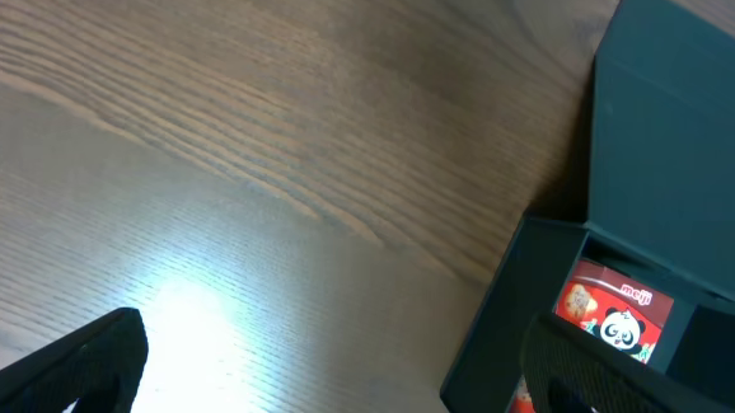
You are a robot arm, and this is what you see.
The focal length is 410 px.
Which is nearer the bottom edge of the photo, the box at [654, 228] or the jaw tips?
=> the jaw tips
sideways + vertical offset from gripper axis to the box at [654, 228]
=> 24.7cm right and 9.5cm down
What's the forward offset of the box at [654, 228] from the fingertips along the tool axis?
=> 19.6cm
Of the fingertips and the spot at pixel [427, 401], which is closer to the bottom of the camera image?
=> the spot at pixel [427, 401]
